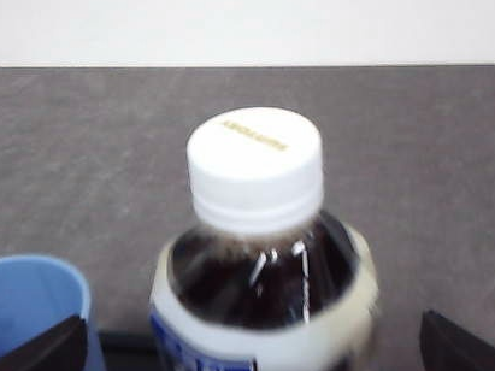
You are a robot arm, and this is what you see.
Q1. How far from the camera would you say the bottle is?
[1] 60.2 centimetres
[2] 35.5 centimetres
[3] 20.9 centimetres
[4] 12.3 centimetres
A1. [4] 12.3 centimetres

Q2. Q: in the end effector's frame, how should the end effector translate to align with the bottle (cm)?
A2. 0.1 centimetres right; 0.6 centimetres up

